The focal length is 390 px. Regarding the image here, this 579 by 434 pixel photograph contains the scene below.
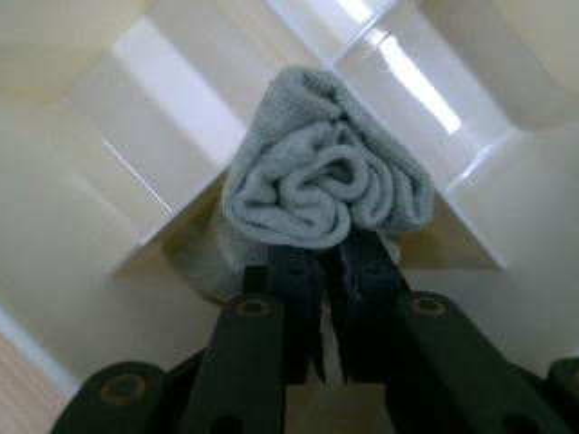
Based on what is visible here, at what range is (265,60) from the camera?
4.89 inches

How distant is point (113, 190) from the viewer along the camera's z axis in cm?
12.9

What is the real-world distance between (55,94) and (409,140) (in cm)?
11.3

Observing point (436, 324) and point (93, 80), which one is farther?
point (93, 80)

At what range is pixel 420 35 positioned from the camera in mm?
123

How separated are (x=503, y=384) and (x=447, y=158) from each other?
9.0 centimetres

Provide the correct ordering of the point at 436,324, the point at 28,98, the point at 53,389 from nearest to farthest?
the point at 436,324, the point at 28,98, the point at 53,389

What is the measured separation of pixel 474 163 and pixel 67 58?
0.13 meters

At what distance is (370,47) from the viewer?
4.83 inches

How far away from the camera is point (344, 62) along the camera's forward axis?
12.3 centimetres

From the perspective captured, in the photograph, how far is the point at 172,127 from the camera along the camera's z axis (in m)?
0.13

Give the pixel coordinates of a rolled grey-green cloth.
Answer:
(324, 181)

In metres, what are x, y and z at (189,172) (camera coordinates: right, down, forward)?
(-0.033, -0.015, 0.128)

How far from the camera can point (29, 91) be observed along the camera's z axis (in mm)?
111

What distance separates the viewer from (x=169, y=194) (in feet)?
0.42

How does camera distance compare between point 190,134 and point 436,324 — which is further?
point 190,134

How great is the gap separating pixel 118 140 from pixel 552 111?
0.14m

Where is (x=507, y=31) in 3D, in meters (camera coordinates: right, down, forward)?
(0.068, -0.058, 0.123)
